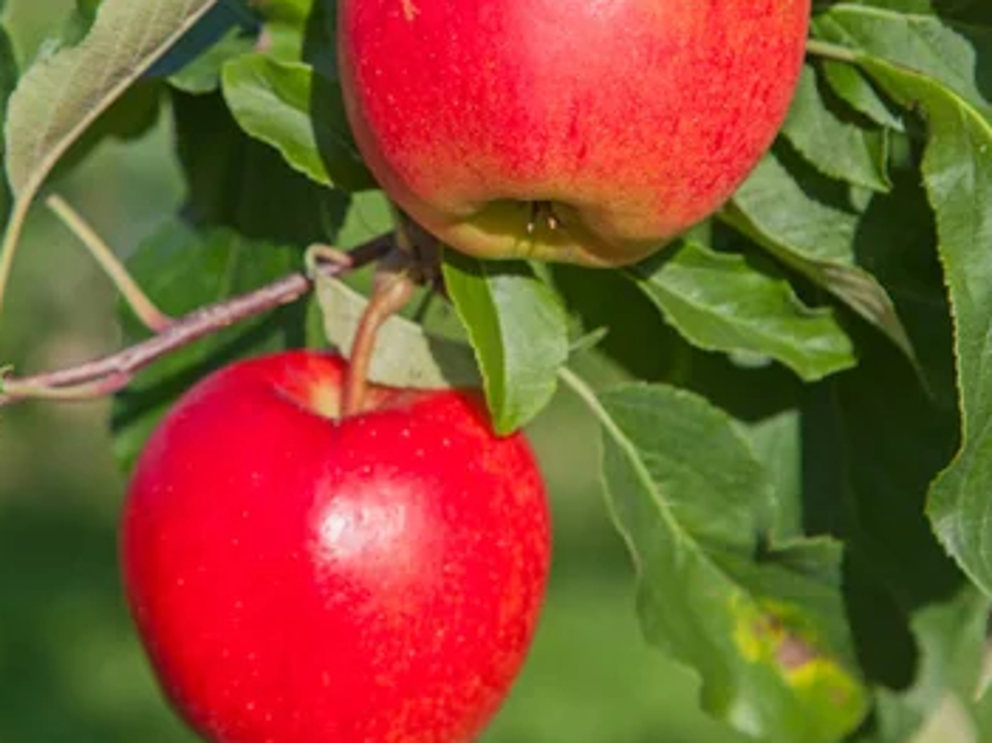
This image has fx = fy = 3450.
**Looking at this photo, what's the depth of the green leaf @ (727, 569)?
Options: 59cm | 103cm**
59cm

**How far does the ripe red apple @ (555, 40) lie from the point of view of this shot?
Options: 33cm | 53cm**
53cm

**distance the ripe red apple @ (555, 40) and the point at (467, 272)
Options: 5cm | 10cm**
5cm

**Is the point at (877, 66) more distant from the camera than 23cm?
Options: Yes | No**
Yes

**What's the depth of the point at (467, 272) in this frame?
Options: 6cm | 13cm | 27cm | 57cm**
57cm

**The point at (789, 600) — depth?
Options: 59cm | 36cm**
59cm

